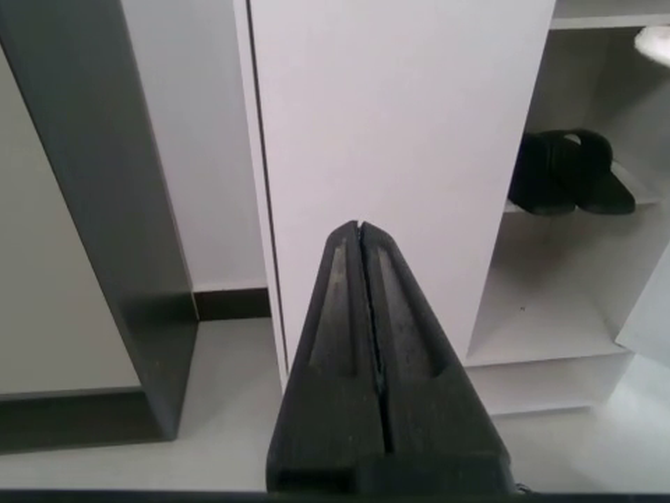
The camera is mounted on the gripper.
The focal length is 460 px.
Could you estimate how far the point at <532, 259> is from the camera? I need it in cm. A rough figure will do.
Seen from the camera, the point at <532, 259> lies at a depth of 72 cm.
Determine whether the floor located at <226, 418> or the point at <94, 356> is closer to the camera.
Out of the floor located at <226, 418> and the point at <94, 356>, closest to the camera is the point at <94, 356>.
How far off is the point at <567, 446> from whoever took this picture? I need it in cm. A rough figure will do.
The point at <567, 446> lies at roughly 62 cm from the camera.
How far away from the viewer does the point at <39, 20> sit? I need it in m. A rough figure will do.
From the viewpoint of this photo, the point at <39, 20> is 0.36 m away.
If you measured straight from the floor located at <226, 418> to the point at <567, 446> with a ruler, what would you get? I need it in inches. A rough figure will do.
Measured point to point, the floor located at <226, 418> and the point at <567, 446> are 19 in apart.
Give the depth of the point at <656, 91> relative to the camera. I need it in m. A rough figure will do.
The point at <656, 91> has a depth from the camera of 0.52 m.
